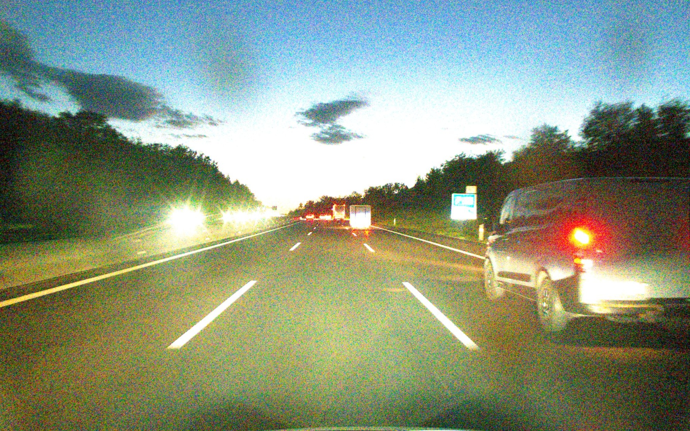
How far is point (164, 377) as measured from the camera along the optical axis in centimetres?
538

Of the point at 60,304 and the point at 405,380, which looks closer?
the point at 405,380

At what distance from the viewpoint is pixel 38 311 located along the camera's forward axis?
348 inches

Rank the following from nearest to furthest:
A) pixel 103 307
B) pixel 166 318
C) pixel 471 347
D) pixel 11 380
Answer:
pixel 11 380, pixel 471 347, pixel 166 318, pixel 103 307

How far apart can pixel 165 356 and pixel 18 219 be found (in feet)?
175

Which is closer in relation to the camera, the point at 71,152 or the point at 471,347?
the point at 471,347

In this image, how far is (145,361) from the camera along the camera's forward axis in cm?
591

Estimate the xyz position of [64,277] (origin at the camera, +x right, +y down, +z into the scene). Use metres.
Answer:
(-6.80, 1.48, 13.78)

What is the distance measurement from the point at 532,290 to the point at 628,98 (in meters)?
45.9

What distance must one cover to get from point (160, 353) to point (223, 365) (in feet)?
3.06

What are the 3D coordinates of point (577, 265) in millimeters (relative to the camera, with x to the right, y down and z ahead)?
(2707, 608, 6930)

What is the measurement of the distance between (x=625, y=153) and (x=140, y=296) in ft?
142

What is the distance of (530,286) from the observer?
8727 mm

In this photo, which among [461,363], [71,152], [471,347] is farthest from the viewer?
[71,152]

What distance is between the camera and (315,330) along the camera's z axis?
758cm

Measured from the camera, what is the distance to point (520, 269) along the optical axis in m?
9.00

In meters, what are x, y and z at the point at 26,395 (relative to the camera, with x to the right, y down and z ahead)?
(-2.72, 1.47, 4.87)

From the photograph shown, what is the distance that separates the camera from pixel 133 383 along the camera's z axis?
5187 mm

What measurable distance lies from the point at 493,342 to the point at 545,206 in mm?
2206

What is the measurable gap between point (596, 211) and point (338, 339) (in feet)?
11.0

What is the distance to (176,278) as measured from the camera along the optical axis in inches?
540

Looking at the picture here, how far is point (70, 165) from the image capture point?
65193mm

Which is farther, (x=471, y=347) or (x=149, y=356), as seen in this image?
(x=471, y=347)
